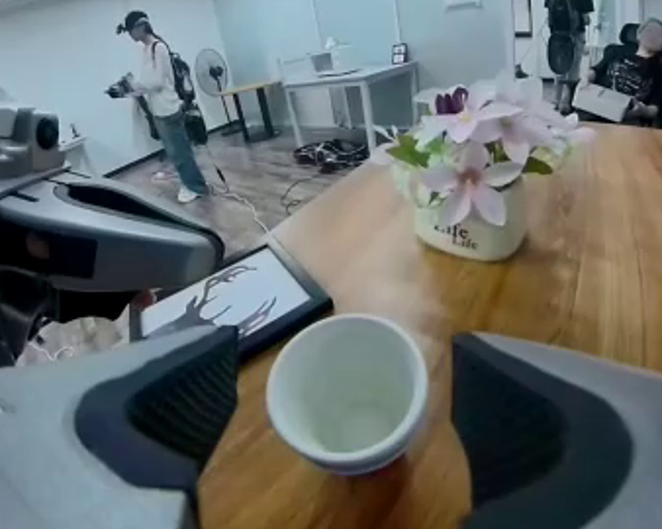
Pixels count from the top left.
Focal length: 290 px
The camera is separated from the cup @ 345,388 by 188 millimetres.
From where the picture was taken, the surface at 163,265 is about 128 millimetres away.
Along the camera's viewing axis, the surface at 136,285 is 126 millimetres out.
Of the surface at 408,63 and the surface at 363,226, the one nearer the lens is the surface at 363,226.
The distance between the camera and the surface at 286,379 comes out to 165 millimetres.
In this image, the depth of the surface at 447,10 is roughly 1922 millimetres.
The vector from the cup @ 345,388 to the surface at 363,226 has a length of 250 millimetres.
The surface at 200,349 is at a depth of 76 millimetres.
